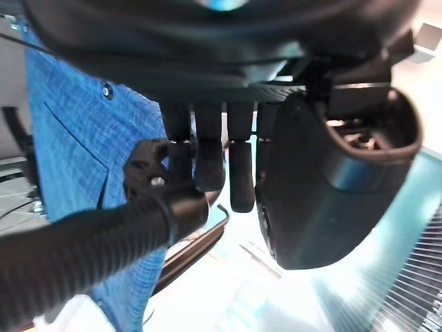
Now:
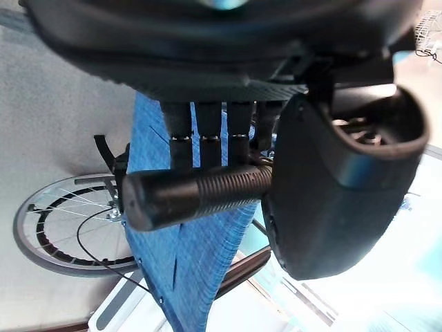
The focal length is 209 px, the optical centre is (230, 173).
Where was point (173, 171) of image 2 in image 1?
on the gripper
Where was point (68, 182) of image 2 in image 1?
out of view
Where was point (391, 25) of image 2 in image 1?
on the gripper
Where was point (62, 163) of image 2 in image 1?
out of view
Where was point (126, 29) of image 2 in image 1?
on the gripper
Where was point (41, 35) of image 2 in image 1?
on the gripper
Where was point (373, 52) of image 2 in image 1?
on the gripper
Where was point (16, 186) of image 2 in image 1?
out of view
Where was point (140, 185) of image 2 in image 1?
moved
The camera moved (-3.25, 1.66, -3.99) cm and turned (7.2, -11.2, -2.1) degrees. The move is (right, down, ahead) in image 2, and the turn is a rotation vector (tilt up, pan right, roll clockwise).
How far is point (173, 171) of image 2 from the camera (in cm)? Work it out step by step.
Match in image 1: it moves with the camera, so can't triangulate
Estimated depth ≈ 9.9 cm
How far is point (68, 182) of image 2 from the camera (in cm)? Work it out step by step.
Match in image 1: out of view, so can't triangulate
Estimated depth ≈ 74.5 cm
